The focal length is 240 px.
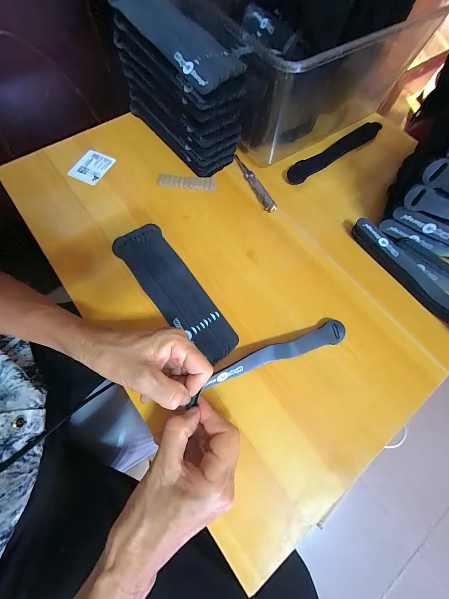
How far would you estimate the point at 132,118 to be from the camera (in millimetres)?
423

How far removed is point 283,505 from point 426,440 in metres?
0.676

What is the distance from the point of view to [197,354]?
0.225m

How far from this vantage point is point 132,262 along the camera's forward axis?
1.030 feet

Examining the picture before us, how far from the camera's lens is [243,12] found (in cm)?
41.8

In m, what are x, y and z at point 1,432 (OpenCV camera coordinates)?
(-0.206, 0.123, 0.225)

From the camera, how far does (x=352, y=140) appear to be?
0.420 metres

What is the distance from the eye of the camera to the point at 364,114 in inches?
17.09

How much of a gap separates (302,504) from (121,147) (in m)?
0.544

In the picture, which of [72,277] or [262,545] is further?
[72,277]

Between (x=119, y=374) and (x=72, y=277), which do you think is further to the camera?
(x=72, y=277)

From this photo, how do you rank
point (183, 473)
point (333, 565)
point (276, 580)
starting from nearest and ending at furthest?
point (183, 473) < point (276, 580) < point (333, 565)

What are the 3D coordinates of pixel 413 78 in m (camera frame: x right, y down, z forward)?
(1.295, -1.511, 1.668)

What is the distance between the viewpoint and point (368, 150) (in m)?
0.406

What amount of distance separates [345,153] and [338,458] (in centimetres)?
44.5

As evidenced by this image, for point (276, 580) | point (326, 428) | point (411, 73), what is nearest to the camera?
point (326, 428)

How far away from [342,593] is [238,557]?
0.676 metres

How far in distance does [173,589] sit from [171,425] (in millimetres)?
245

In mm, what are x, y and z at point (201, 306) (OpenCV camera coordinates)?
(-28, 8, 293)

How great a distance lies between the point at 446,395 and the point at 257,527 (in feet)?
2.332

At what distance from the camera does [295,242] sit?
336mm

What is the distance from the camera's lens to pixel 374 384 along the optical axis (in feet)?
0.901
